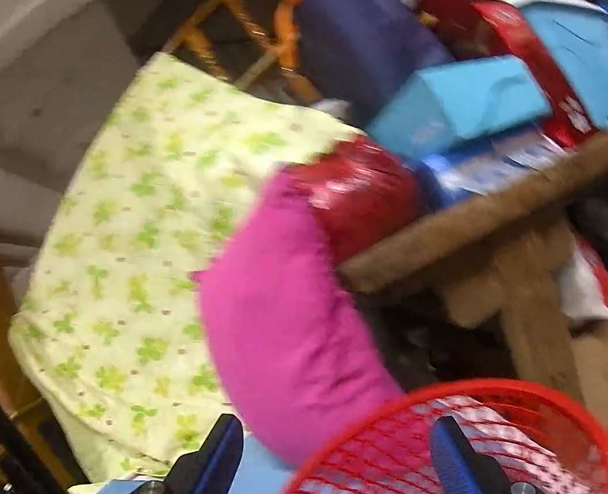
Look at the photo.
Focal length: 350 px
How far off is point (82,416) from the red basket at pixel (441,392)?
116.6 cm
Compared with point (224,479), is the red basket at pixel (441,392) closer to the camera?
no
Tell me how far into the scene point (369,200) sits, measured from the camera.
43.5 cm
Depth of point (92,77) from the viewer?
232.7 cm
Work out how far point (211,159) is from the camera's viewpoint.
82.8 cm
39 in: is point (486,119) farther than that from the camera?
no
